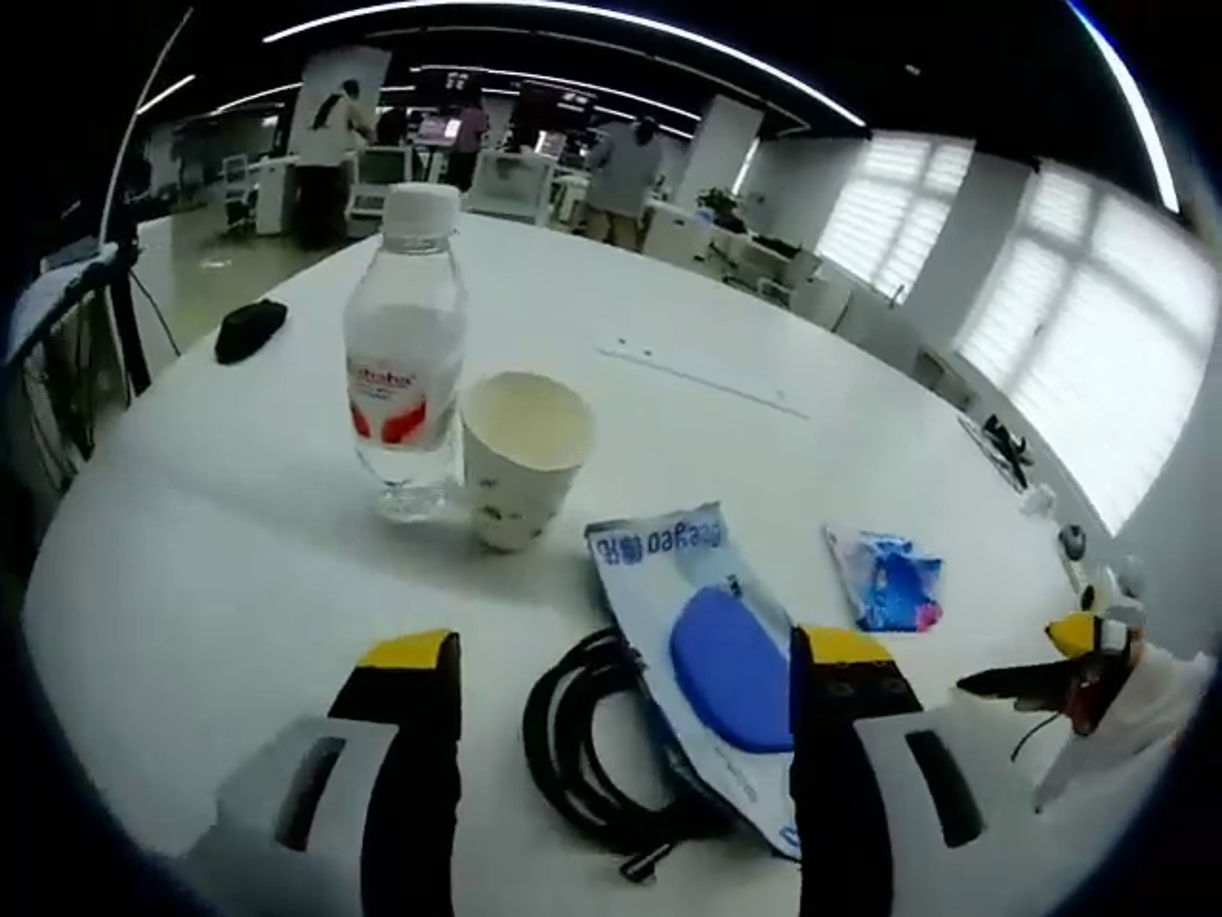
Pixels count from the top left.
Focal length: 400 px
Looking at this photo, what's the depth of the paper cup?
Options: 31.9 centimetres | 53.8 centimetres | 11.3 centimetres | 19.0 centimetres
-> 19.0 centimetres
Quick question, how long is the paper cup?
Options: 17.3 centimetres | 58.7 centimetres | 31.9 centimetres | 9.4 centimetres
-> 9.4 centimetres
